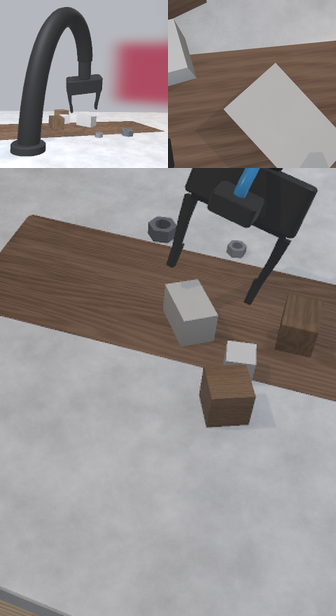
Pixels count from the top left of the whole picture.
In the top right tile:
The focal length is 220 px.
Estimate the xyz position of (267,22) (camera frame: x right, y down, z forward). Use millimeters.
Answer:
(14, -57, 199)

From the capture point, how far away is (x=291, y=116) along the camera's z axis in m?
0.141

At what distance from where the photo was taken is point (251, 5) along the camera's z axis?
0.201 metres

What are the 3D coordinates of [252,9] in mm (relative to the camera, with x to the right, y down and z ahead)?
(1, -69, 200)

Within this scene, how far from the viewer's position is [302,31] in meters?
0.201

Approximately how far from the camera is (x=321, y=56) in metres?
0.198

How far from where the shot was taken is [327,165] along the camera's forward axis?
0.137 metres

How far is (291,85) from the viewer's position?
0.474ft

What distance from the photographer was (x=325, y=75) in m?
0.195

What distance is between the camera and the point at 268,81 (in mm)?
144

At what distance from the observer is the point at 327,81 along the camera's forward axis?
19.4 centimetres

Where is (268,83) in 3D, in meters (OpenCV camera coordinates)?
(0.011, 0.000, 0.143)
